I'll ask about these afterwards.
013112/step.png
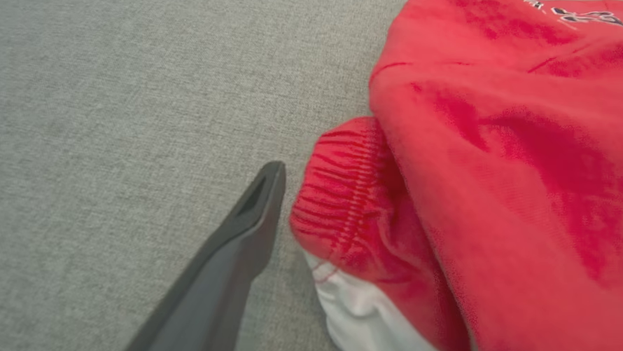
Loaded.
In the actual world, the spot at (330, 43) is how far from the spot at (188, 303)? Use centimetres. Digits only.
15.7
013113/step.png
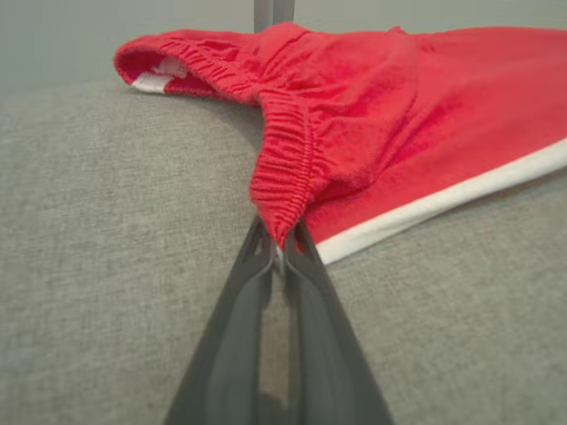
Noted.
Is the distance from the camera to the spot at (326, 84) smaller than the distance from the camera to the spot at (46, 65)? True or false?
True
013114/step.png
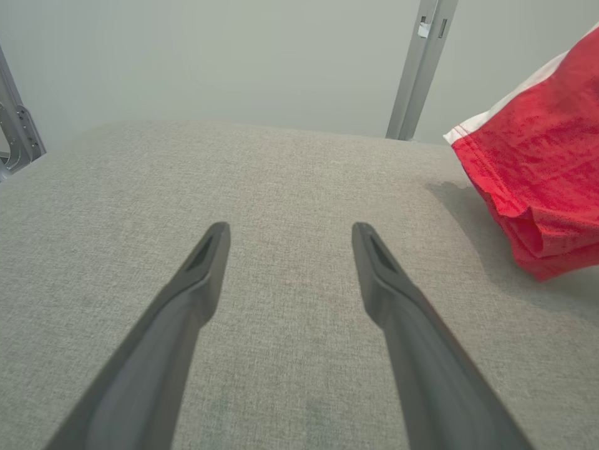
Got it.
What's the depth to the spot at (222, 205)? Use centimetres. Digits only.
27.3
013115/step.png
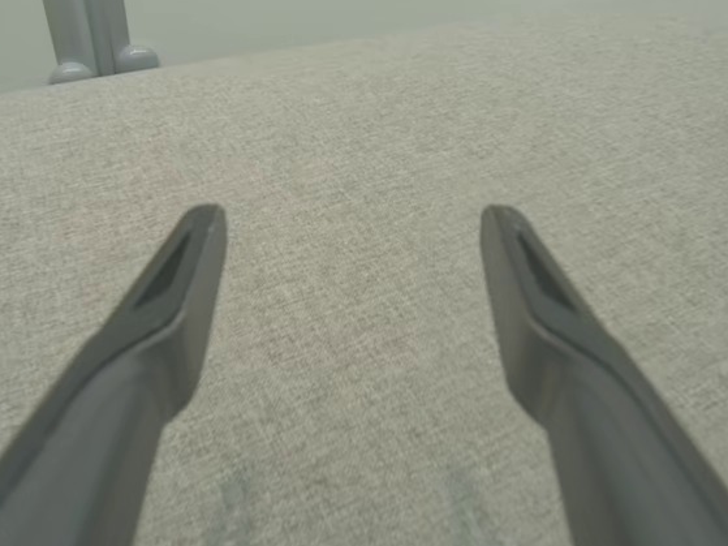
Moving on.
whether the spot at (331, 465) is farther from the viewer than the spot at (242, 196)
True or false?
False
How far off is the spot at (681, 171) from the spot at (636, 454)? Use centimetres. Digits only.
21.7
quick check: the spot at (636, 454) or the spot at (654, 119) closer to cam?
spot at (636, 454)
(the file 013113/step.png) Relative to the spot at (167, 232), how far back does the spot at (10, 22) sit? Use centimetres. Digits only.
25.0
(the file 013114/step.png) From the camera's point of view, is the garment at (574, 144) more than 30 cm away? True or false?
False
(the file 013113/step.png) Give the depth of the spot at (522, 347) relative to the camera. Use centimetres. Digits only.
8.0
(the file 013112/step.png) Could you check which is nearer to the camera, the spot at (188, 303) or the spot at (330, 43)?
spot at (188, 303)
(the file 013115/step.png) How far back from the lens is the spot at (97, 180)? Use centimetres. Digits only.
22.2
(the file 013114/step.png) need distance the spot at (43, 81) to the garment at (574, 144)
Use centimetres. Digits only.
102.5
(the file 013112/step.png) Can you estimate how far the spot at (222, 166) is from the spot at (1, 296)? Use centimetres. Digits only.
8.2
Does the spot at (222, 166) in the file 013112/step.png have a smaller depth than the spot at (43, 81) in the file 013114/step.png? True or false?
True
